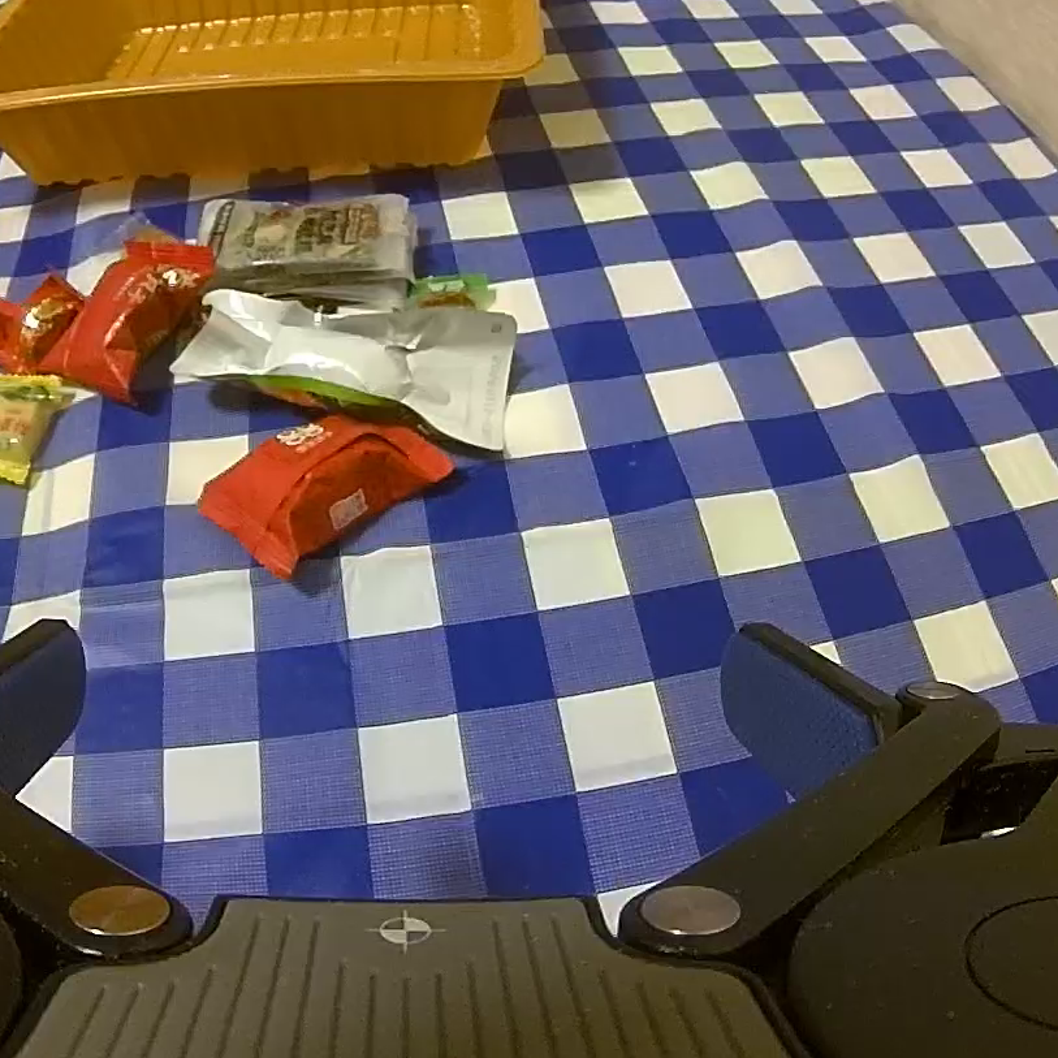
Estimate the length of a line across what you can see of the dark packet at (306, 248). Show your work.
Physical size ≈ 7.8 cm
Opposite edges: (211, 251), (415, 245)
Size in the image = √((415 - 211)² + (251 - 245)²) = 204 px
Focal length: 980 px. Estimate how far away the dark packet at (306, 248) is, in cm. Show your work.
Depth = focal length · physical size / size in the image = 980 · 7.8 / 204 = 37.5 cm
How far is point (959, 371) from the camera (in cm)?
31.9
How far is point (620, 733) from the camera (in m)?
0.248
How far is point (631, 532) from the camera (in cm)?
29.0
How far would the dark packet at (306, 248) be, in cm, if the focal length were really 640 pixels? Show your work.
Depth = focal length · physical size / size in the image = 640 · 7.8 / 204 = 24.5 cm
